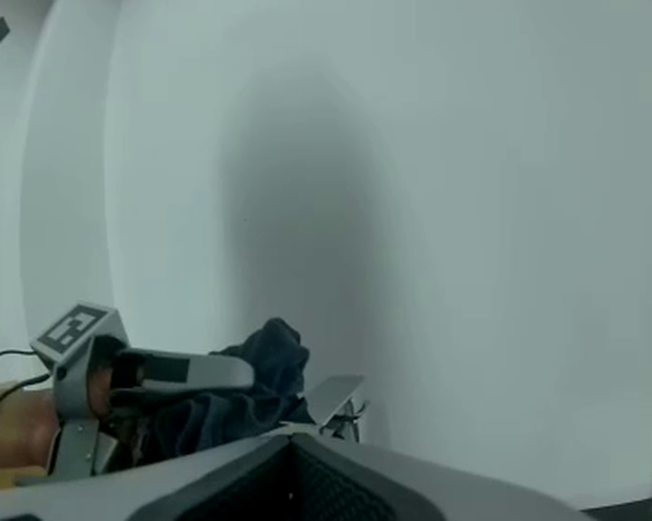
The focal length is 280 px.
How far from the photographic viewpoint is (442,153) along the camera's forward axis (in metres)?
0.279

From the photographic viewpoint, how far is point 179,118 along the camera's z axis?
17.62 inches

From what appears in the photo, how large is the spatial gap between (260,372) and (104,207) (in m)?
0.657

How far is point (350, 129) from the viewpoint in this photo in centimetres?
32.0

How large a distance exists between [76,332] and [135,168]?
482 millimetres

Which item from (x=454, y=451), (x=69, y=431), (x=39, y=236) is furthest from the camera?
(x=39, y=236)

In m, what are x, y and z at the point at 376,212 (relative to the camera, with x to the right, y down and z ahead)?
(0.055, -0.052, 0.305)

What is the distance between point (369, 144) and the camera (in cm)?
31.1

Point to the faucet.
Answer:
(334, 396)

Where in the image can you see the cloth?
(280, 361)

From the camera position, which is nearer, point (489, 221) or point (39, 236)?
point (489, 221)

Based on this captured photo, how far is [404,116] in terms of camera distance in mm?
296

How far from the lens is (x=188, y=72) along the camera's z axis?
447 millimetres

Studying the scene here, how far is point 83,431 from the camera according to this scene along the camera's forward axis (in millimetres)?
110

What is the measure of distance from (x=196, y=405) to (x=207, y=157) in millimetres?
386

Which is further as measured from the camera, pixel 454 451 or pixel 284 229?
pixel 284 229

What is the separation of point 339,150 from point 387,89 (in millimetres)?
90

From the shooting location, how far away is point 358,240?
311mm

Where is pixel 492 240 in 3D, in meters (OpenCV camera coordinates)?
(0.162, -0.023, 0.258)
